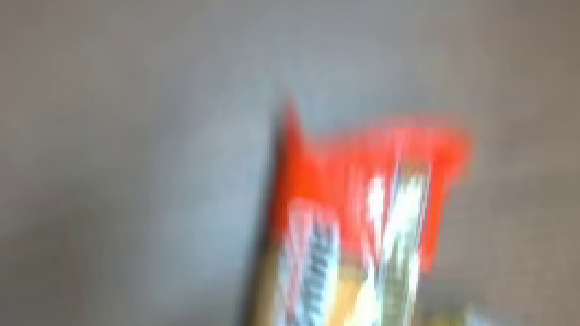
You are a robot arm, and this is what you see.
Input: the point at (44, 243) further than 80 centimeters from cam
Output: no
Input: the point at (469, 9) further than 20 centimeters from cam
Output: yes
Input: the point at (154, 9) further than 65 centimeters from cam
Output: no
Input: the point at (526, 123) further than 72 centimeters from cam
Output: no
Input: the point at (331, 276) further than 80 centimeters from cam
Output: no
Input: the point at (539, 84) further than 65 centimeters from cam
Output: no
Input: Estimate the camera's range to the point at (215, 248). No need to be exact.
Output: The range from the camera to the point at (215, 248) is 33 centimeters.
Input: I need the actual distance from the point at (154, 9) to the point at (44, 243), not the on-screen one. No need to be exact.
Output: A straight line from the point at (154, 9) to the point at (44, 243) would be 12 centimeters long.
